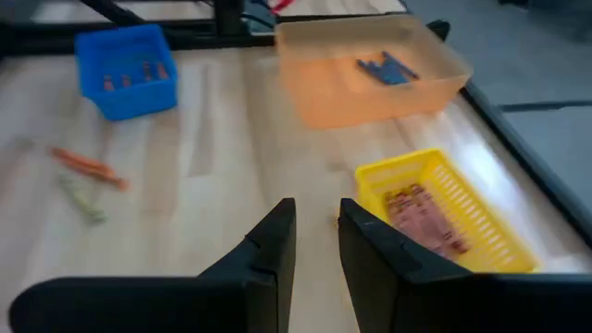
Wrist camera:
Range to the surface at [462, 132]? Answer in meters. That's 0.444 m.
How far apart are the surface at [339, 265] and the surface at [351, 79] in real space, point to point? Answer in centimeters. Estimated: 32.3 cm.
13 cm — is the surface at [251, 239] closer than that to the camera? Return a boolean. true
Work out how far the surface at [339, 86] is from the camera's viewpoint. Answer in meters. Depth: 0.493 m.
